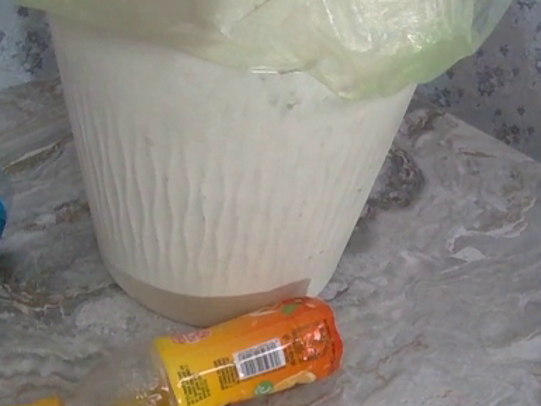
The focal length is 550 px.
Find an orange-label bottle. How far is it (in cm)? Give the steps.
Location: (276, 349)
Endpoints: (171, 383), (336, 329)
Size in pixels = √((336 - 171)² + (383 - 329)²) = 174 px
Real size ≈ 11.8 cm
Depth = focal length · real size / size in pixels = 550 · 11.8 / 174 = 37.3 cm
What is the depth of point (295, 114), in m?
0.283
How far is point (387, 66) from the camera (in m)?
0.261
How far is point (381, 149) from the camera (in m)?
0.364
